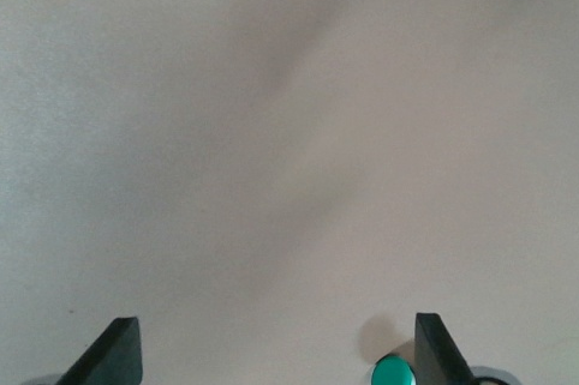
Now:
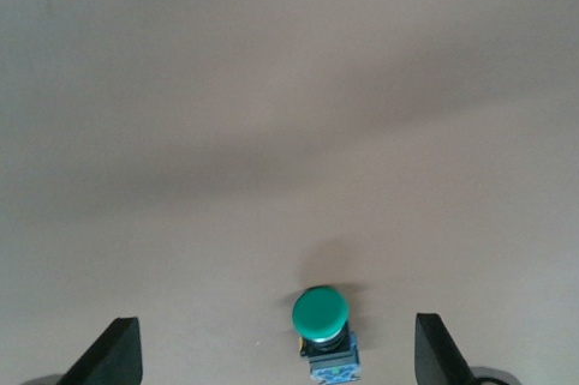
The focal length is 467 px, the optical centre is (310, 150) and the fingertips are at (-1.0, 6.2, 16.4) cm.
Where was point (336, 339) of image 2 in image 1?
out of view
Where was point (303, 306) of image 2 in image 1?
[377, 378]
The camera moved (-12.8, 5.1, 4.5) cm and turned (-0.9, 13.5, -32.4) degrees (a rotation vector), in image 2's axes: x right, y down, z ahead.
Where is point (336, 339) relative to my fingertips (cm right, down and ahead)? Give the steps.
In image 1: out of view, so can't triangulate
Estimated depth: about 31.8 cm
Right of the camera = (x - centre x) * depth / focal length = (336 - 310) * 31.8 / 467 = 1.8 cm
Down from the camera = (y - centre y) * depth / focal length = (339 - 150) * 31.8 / 467 = 12.9 cm
From the fingertips = (right, down, depth) - fingertips = (1.8, 12.9, 31.8) - (-1.0, 6.2, 16.4) = (2.8, 6.7, 15.4) cm
Would the fingertips close on that exact spot? no
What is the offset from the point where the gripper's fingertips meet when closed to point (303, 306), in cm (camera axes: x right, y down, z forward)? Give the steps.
In image 1: (377, 378)
Lens distortion: small
Without the rotation = (377, 378) rotated by (0.9, -13.5, 32.4) degrees = (139, 345)
Shift in x = 139 - 303 = -164 px
Pixels from centre = 139 - 310 = -171 px
Depth = (focal length * move right - pixels from centre * move ahead) / shift = (467 * (-12.8) - (-171) * 4.5) / (-164) = (-5977.6 - (-769.5)) / (-164) = -5208.1 / (-164) = 31.8 cm
Right of the camera = (x - centre x) * depth / focal length = (303 - 310) * 31.8 / 467 = -0.5 cm
Down from the camera = (y - centre y) * depth / focal length = (306 - 150) * 31.8 / 467 = 10.6 cm
From the fingertips = (right, down, depth) - fingertips = (-0.5, 10.6, 31.8) - (-1.0, 6.2, 16.4) = (0.5, 4.4, 15.4) cm
Would the fingertips close on that exact spot? no
